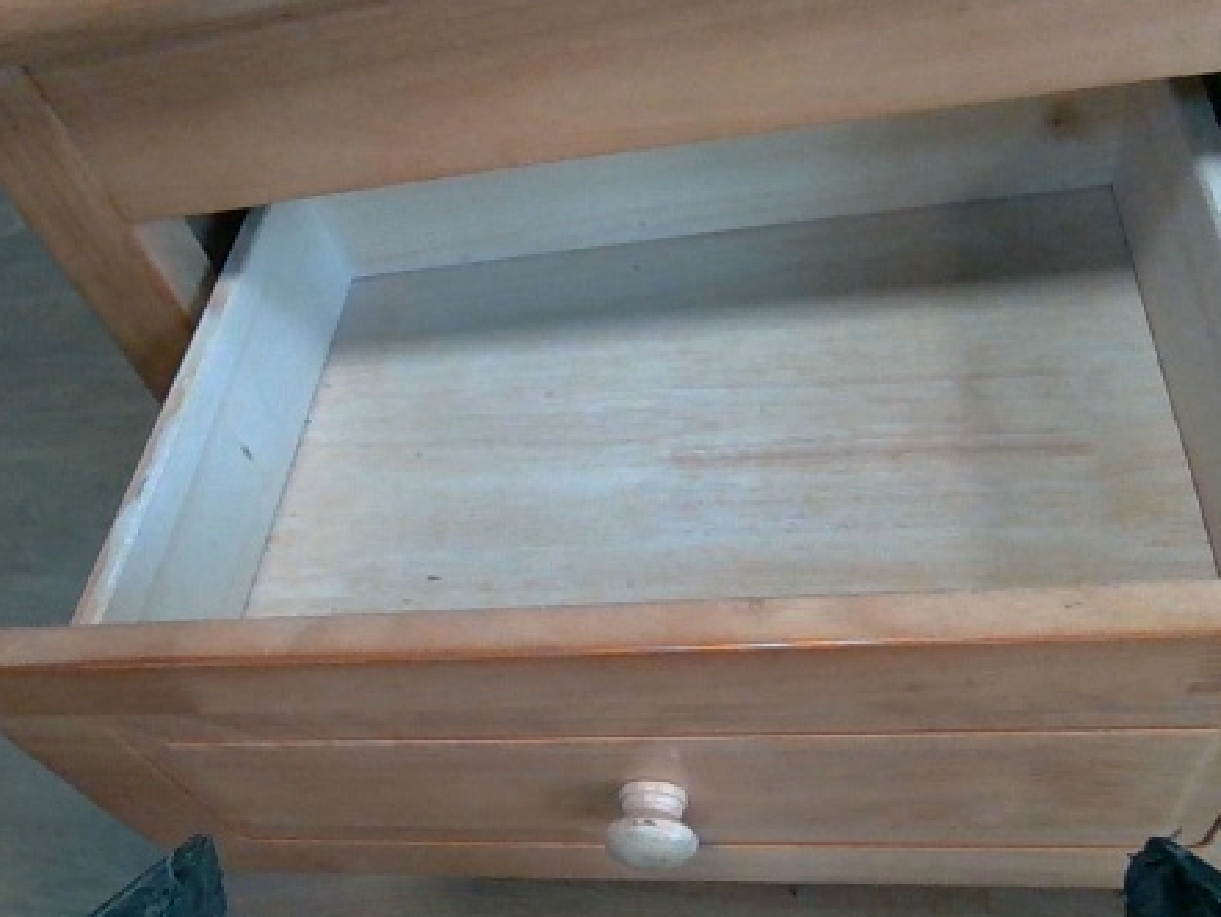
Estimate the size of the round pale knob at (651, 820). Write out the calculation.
Physical size ~ 2.2 cm
Opposite edges: (651, 783), (651, 868)
Size in pixels = 868 - 783 = 85 px
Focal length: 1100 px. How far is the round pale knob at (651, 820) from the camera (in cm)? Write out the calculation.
Distance from the camera = focal length * physical size / size in pixels = 1100 * 2.2 / 85 = 28.5 cm
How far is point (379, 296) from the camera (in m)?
0.503
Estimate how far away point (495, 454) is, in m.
0.433
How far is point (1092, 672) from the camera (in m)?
0.227
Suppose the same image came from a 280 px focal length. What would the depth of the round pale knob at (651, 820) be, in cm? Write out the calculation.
Distance from the camera = focal length * physical size / size in pixels = 280 * 2.2 / 85 = 7.2 cm
